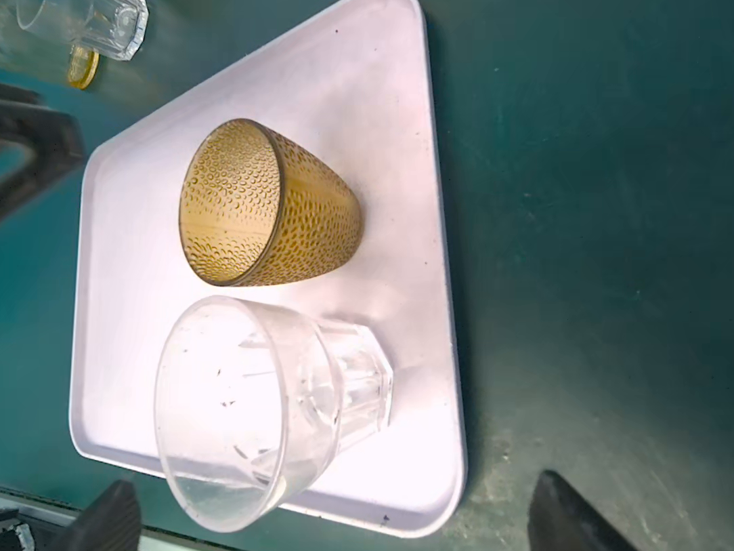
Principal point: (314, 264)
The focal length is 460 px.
[request] Determine where the short brown dimpled tumbler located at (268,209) lies with respect to the gripper's fingertips, reporting x, y, z in inches with camera axes x right, y down, z forward.
[reply] [-1.0, -2.5, 4.6]
